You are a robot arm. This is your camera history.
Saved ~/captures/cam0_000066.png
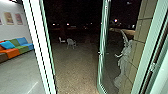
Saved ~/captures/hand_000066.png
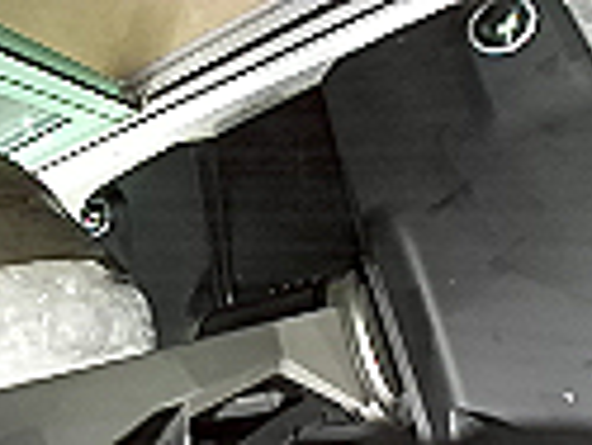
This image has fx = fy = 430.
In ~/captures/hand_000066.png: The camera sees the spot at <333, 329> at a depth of 33.2 cm.
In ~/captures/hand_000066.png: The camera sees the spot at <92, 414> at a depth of 14.3 cm.
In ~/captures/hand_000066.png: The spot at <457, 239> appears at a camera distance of 40.7 cm.
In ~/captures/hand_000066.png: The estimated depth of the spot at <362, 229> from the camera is 43.8 cm.
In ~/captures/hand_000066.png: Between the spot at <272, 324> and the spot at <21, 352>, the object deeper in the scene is the spot at <272, 324>.
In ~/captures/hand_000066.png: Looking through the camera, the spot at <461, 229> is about 40.7 cm away.
